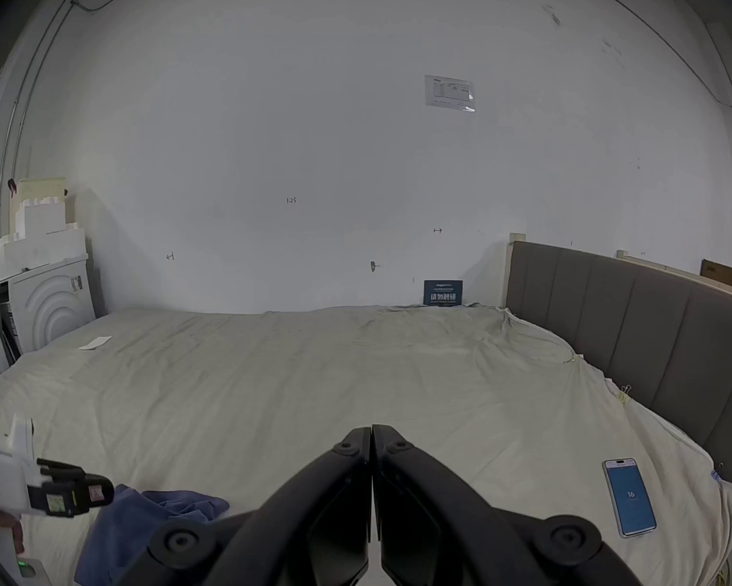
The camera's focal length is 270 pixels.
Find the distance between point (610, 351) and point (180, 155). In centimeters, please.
Approximately 173.0 centimeters.

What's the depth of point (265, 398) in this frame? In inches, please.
Point (265, 398) sits about 20.2 inches away.

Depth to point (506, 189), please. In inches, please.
I'd say 41.4 inches.

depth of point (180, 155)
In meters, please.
Its depth is about 0.989 meters.

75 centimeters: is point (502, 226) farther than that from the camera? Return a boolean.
true

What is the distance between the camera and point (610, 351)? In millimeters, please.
The camera is 461 millimeters from point (610, 351).

